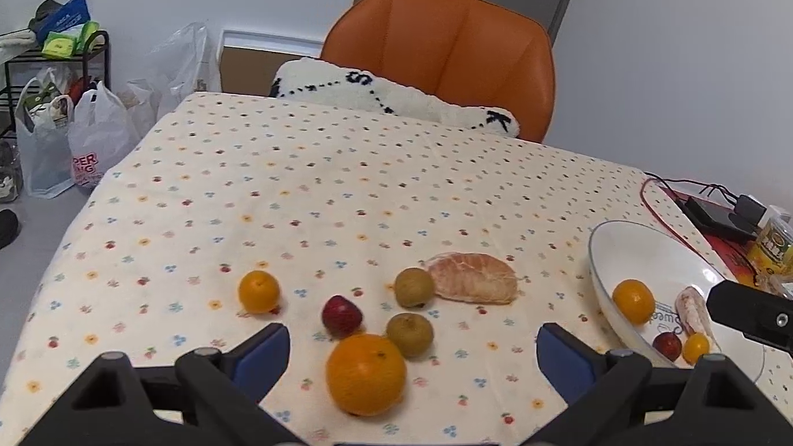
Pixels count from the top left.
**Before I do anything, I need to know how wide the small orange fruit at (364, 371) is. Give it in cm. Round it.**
4 cm

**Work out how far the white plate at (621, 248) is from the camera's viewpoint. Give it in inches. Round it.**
15 in

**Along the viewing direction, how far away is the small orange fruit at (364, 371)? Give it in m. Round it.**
0.20 m

